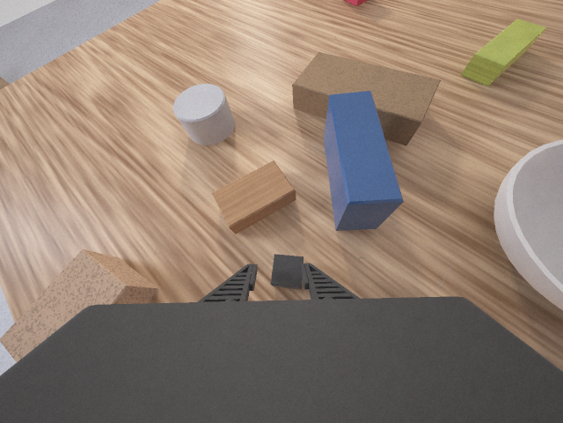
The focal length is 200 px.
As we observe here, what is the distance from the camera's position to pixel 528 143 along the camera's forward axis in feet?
0.571

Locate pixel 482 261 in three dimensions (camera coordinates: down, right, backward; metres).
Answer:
(0.034, 0.140, -0.140)

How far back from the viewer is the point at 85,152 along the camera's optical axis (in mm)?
223

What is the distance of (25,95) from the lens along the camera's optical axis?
28.1 cm

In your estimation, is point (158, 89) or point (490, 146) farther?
point (158, 89)

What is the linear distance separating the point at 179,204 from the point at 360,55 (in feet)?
0.880

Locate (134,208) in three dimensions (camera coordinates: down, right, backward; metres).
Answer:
(-0.003, -0.136, -0.187)

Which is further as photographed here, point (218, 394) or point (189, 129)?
point (189, 129)

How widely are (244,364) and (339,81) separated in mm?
220

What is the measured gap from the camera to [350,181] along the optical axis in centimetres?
12.0

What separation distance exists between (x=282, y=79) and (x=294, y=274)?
22.6 cm

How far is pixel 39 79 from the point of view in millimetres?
294

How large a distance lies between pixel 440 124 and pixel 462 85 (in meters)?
0.062

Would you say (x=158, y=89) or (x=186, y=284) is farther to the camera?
(x=158, y=89)

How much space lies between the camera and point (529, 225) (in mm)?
143

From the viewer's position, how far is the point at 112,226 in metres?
0.181

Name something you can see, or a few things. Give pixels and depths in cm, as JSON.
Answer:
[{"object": "block", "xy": [254, 196], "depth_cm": 15.8}, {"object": "cylinder", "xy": [204, 114], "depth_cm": 18.1}, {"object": "box", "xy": [75, 295], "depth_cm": 12.7}]

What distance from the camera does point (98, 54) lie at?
1.007 feet
